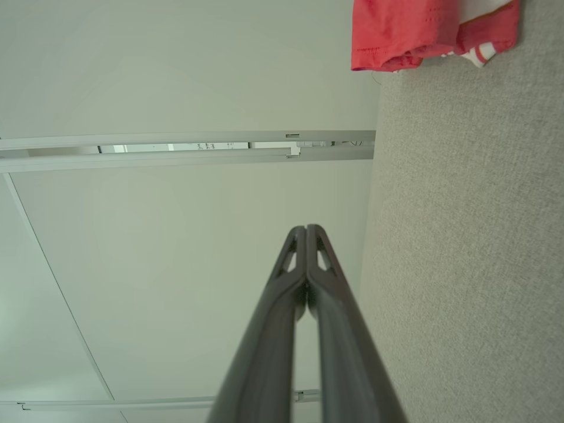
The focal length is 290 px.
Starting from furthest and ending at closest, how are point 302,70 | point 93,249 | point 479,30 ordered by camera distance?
point 93,249
point 302,70
point 479,30

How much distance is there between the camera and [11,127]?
2.201 ft

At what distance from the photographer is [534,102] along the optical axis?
0.145m

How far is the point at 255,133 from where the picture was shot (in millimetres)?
707

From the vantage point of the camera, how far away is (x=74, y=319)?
2.936 ft

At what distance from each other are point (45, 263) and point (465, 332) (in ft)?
3.240

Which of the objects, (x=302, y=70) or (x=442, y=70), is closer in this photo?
(x=442, y=70)

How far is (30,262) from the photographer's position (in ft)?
2.626

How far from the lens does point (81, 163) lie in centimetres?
69.9

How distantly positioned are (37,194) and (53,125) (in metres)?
0.184

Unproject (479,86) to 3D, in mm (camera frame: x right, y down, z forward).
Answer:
(134, -85, 185)

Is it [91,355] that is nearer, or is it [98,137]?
[98,137]

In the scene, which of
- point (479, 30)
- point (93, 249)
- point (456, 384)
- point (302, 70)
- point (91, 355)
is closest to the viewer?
point (479, 30)

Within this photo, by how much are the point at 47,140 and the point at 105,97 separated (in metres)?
0.175

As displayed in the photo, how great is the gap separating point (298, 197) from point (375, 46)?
532 mm

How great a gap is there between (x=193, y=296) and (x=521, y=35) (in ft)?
2.973

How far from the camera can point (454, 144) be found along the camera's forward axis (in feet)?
0.705

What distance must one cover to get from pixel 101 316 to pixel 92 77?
67.9 cm

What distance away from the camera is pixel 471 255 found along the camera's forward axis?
0.654ft

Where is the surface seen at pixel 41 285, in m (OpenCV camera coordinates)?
(-0.685, 0.212, 0.834)

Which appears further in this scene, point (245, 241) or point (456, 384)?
point (245, 241)

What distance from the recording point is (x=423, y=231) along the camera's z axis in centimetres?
26.5

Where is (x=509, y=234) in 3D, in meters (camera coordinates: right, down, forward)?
(0.137, 0.014, 0.165)
